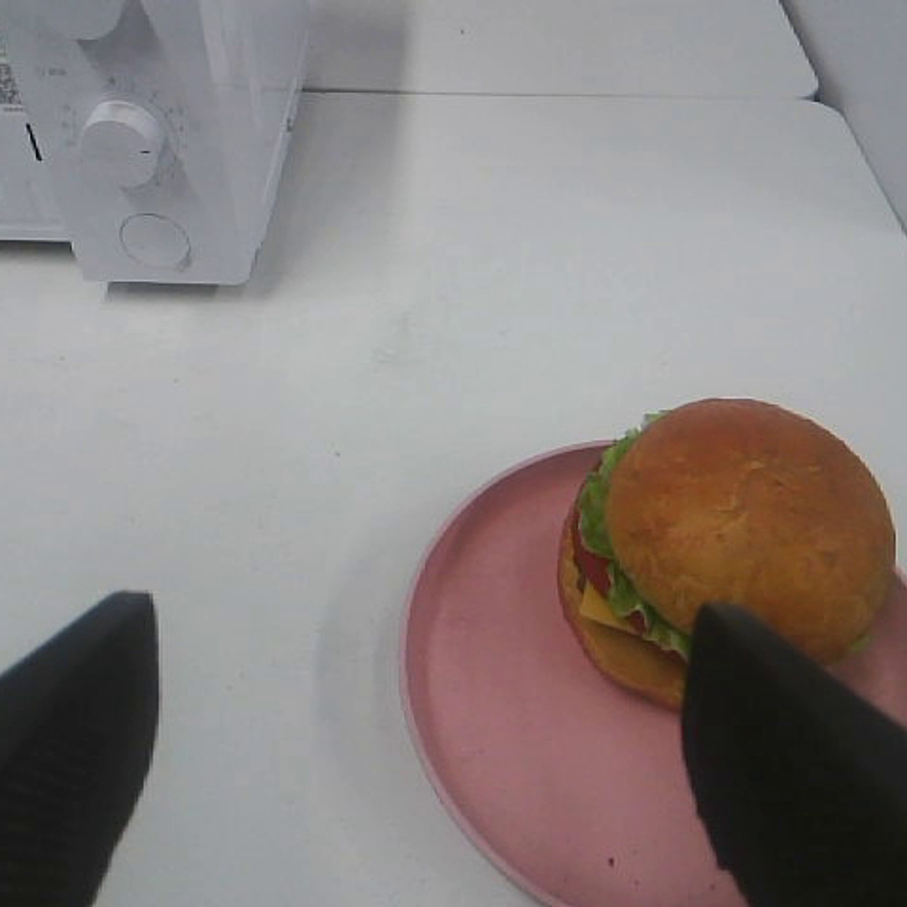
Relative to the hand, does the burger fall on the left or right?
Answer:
right
